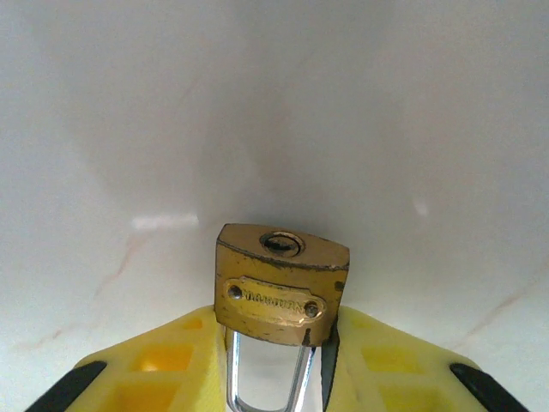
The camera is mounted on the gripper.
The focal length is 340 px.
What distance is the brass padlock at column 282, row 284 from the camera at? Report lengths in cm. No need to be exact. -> 8 centimeters
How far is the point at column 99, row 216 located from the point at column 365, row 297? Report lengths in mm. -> 78 millimeters
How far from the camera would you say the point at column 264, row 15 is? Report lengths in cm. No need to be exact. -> 6 centimeters
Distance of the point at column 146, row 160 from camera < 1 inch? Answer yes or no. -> No
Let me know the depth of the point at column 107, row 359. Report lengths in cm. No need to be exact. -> 7 centimeters
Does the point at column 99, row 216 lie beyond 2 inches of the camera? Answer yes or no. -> Yes
